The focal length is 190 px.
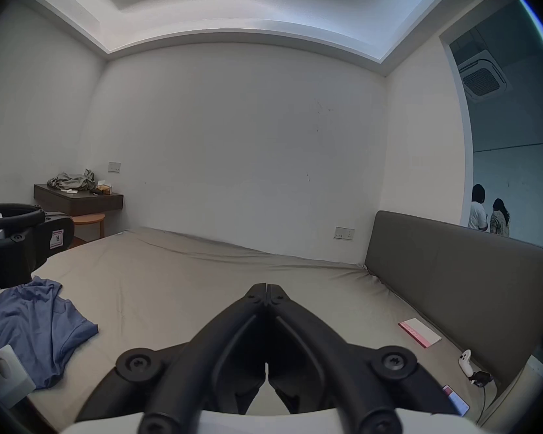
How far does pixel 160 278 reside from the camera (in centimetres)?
75.2

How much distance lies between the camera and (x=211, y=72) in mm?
1259

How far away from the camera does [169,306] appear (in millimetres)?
589

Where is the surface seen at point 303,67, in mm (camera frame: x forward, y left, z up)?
(1282, -301, 1318)

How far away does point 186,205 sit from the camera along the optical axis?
4.641 ft

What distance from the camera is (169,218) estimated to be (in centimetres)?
142.4

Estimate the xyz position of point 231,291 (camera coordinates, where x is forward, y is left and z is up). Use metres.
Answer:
(0.820, 0.186, -0.353)

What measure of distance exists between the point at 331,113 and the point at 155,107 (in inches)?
61.78

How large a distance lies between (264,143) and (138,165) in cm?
115.2

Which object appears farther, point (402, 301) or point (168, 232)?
point (168, 232)

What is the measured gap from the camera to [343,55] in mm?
1194

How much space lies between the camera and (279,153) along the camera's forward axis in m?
1.39

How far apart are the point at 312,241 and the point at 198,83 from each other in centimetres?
170.1

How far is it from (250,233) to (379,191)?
3.823 ft

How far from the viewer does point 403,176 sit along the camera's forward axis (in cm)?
117.4

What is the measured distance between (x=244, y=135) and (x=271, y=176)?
1.283 feet

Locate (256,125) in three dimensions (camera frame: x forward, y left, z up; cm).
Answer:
(134.7, 11.2, 72.2)

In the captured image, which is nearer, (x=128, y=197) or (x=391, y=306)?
(x=391, y=306)

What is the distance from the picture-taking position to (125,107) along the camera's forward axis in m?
1.25

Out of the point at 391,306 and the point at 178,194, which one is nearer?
the point at 391,306

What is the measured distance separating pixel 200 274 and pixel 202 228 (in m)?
0.61
